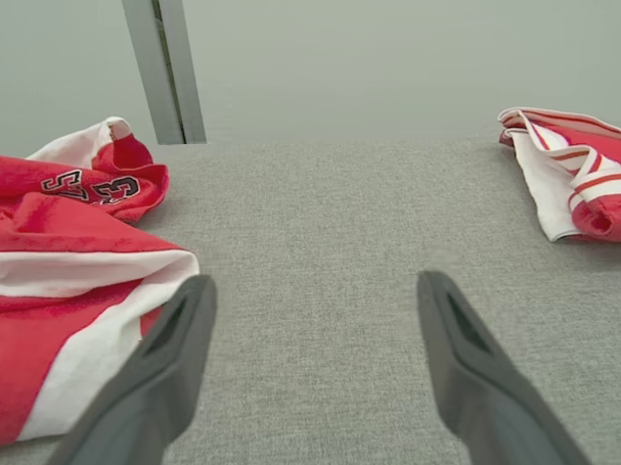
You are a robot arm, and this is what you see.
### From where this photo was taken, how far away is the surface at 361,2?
27.3 in.

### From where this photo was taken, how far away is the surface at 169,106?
30.0 in.

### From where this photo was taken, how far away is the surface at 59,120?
29.9 in.

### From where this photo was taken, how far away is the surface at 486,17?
27.9 in.

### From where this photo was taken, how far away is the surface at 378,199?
13.7 in.

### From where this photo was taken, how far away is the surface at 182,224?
12.9 in.

